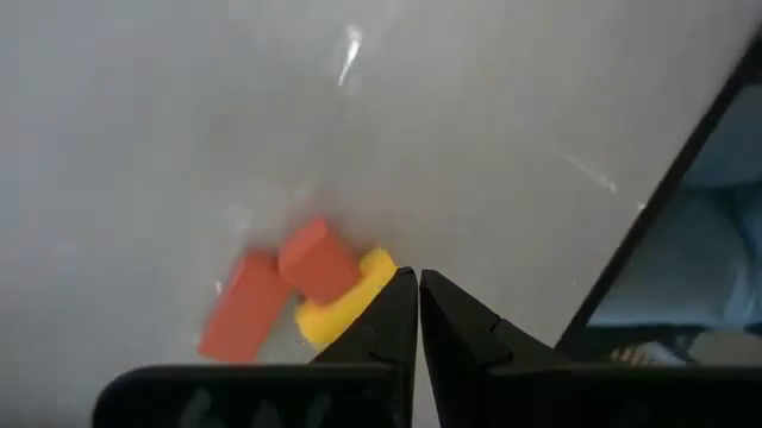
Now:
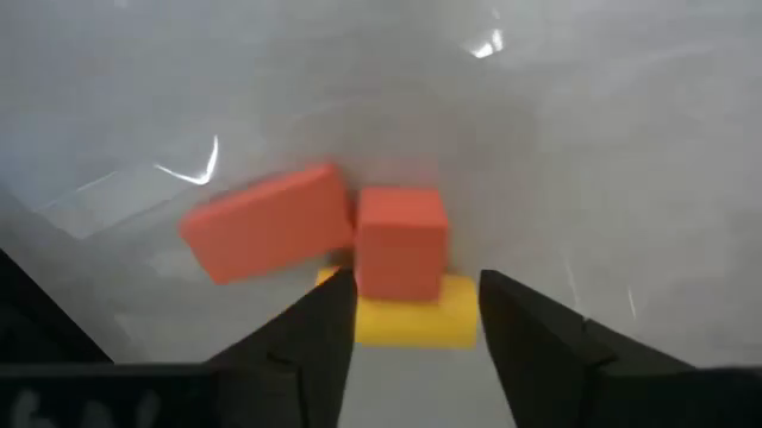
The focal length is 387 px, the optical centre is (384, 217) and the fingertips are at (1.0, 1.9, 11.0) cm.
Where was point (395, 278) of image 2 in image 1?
[327, 279]
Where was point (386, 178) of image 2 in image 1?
[288, 231]
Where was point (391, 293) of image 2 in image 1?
[329, 294]
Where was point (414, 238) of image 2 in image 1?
[315, 251]
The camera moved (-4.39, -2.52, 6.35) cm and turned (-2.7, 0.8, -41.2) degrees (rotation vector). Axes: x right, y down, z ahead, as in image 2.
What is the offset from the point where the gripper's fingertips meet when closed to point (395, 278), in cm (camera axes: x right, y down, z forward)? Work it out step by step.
Match in image 1: (327, 279)
Lens distortion: small
With the camera's turn undone = (327, 279) rotated by (2.7, -0.8, 41.2) degrees = (302, 208)
Disparity in x = 302 - 395 = -93 px
Pixels from centre = 302 - 384 = -82 px
Depth = (focal length * move right - pixels from centre * move ahead) / disparity = (387 * (-4.39) - (-82) * 6.35) / (-93) = (-1698.93 - (-520.7)) / (-93) = -1178.23 / (-93) = 12.7 cm
Right of the camera = (x - centre x) * depth / focal length = (395 - 384) * 12.7 / 387 = 0.4 cm
Down from the camera = (y - centre y) * depth / focal length = (278 - 217) * 12.7 / 387 = 2.0 cm
Offset = (right, down, depth) - fingertips = (0.4, 2.0, 12.7) - (1.0, 1.9, 11.0) = (-0.6, 0.1, 1.7) cm
If I closed now, would that point be between the fingertips? no
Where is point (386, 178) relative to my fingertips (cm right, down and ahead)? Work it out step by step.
Match in image 1: (288, 231)
Lens distortion: small
With the camera's turn undone = (288, 231) rotated by (2.7, -0.8, 41.2) degrees = (303, 145)
Disparity in x = 303 - 386 = -83 px
Pixels from centre = 303 - 384 = -81 px
Depth = (focal length * move right - pixels from centre * move ahead) / disparity = (387 * (-4.39) - (-81) * 6.35) / (-83) = (-1698.93 - (-514.35)) / (-83) = -1184.58 / (-83) = 14.3 cm
Right of the camera = (x - centre x) * depth / focal length = (386 - 384) * 14.3 / 387 = 0.1 cm
Down from the camera = (y - centre y) * depth / focal length = (178 - 217) * 14.3 / 387 = -1.4 cm
Offset = (right, down, depth) - fingertips = (0.1, -1.4, 14.3) - (1.0, 1.9, 11.0) = (-0.9, -3.3, 3.3) cm
If I closed now, would that point be between the fingertips? no
